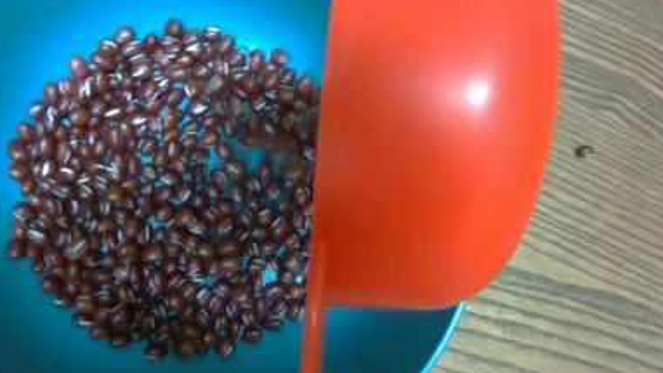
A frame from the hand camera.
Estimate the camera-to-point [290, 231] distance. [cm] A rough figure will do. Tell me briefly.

The camera is 21 cm from point [290, 231].

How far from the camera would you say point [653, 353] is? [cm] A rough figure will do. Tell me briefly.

Close to 28 cm.

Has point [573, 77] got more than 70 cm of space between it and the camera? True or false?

False

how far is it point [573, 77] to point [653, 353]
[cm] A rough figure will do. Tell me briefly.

It comes to 14 cm.

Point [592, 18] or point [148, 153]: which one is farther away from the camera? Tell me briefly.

point [592, 18]

